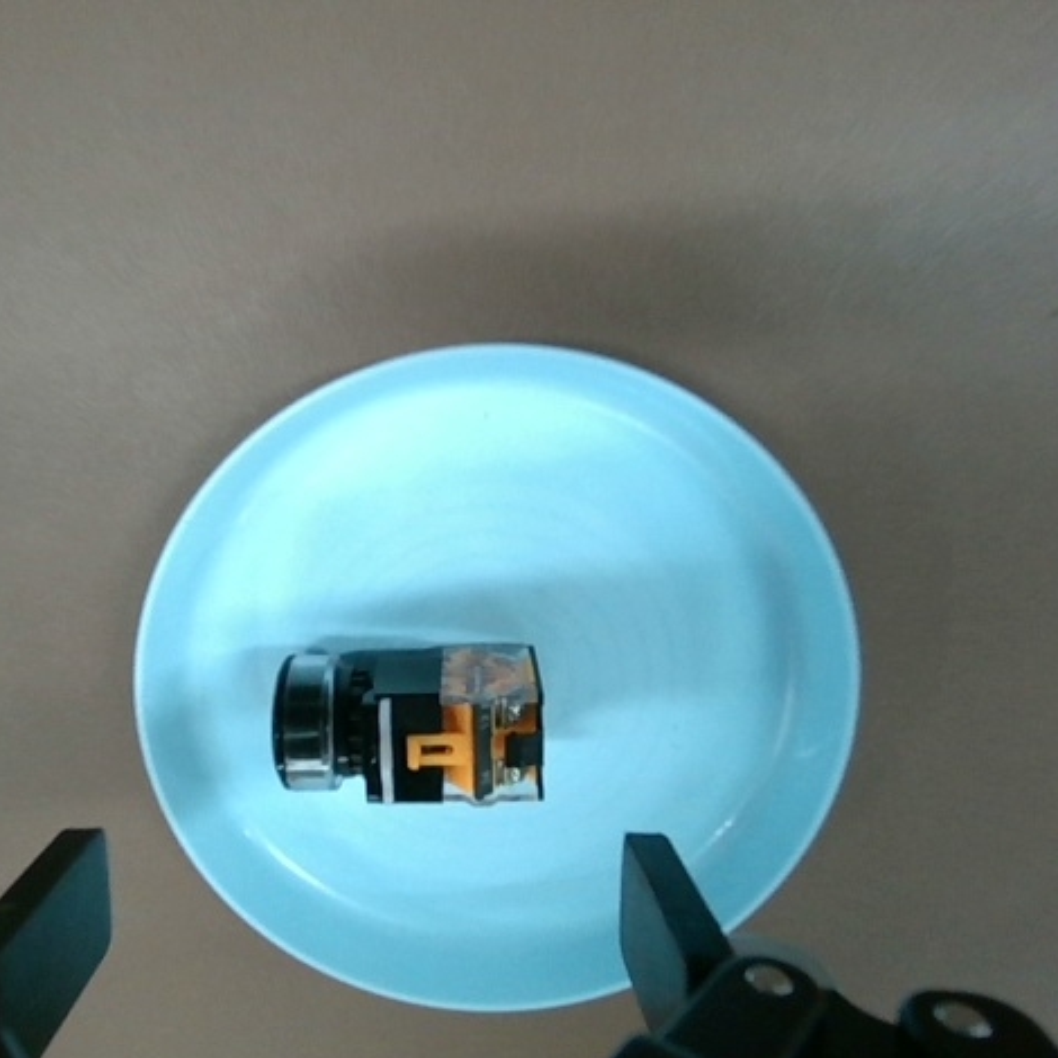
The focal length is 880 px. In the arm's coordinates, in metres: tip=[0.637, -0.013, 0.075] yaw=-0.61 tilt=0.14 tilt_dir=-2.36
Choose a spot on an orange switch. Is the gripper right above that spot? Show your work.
Orange switch: pixel (417, 725)
Spot straight below the gripper: (380, 768)
Error right in the image ≈ 0.010 m
Error up in the image ≈ 0.010 m
Image right, in the arm's axes = (cos(yaw), sin(yaw)) = (cos(-0.61), sin(-0.61)) = (0.820, -0.573)
Image up, in the arm's axes = (-sin(yaw), cos(yaw)) = (0.573, 0.820)
Move = error right · image right + error up · image up = 0.010 · (0.820, -0.573) + 0.010 · (0.573, 0.820) = (0.014, 0.002) m
New position = tip + move = (0.637, -0.013) + (0.014, 0.002) = (0.651, -0.011) m
Length of the move = √(0.014² + 0.002²) = 0.014 m
Lined up (within 0.02 m)? 0.014 < 0.02, so yes
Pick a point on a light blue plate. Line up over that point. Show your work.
Light blue plate: pixel (503, 496)
Spot straight below the gripper: (380, 768)
Error right in the image ≈ 0.032 m
Error up in the image ≈ 0.061 m
Image right, in the arm's axes = (cos(yaw), sin(yaw)) = (cos(-0.61), sin(-0.61)) = (0.820, -0.573)
Image up, in the arm's axes = (-sin(yaw), cos(yaw)) = (0.573, 0.820)
Move = error right · image right + error up · image up = 0.032 · (0.820, -0.573) + 0.061 · (0.573, 0.820) = (0.061, 0.032) m
New position = tip + move = (0.637, -0.013) + (0.061, 0.032) = (0.698, 0.019) m
Length of the move = √(0.061² + 0.032²) = 0.069 m
Lined up before moving (within 0.02 m)? 0.069 ≥ 0.02, so no
